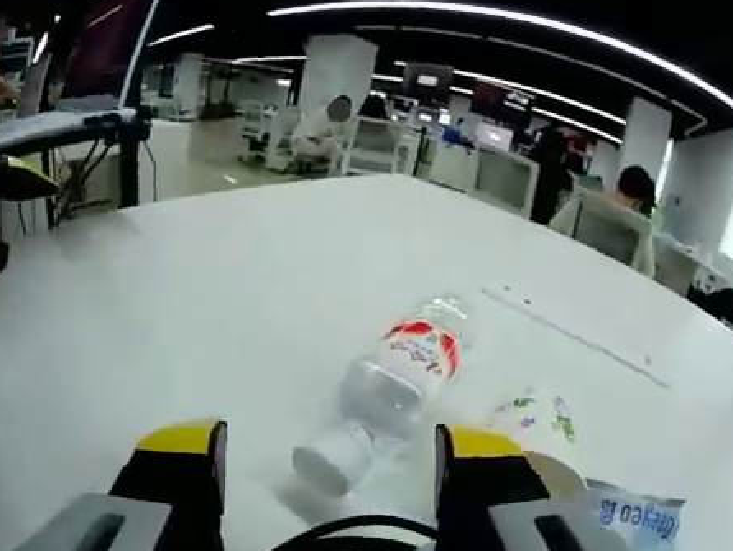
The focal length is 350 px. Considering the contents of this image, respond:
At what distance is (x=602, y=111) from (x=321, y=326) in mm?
6380

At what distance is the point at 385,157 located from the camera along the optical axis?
2.959 meters

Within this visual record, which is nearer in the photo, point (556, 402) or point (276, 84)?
point (556, 402)

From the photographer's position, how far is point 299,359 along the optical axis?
9.51 inches

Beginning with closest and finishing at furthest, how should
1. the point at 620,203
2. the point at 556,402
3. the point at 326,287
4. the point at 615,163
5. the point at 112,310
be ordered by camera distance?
1. the point at 556,402
2. the point at 112,310
3. the point at 326,287
4. the point at 620,203
5. the point at 615,163

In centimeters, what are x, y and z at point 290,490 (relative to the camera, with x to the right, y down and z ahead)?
(-3.6, 11.0, 14.9)

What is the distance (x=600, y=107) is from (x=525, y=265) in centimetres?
600.0

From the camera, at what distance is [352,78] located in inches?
196.83

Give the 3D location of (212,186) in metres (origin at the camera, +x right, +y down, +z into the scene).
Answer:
(-1.495, -0.881, 3.088)

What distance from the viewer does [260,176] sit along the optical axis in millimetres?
3632

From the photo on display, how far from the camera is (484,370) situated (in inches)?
10.71

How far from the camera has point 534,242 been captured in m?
0.690

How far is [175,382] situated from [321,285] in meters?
0.182

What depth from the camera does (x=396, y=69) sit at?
203.18 inches

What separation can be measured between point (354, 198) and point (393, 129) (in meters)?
2.475

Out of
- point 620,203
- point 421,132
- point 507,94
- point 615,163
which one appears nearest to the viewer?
point 620,203

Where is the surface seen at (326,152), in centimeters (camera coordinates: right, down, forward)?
(-35.9, -115.6, 308.8)

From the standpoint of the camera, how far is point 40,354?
161mm

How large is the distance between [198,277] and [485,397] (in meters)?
0.277

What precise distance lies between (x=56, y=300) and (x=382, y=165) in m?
2.975

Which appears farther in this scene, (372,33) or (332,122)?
(372,33)

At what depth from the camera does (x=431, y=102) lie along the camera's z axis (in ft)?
10.759
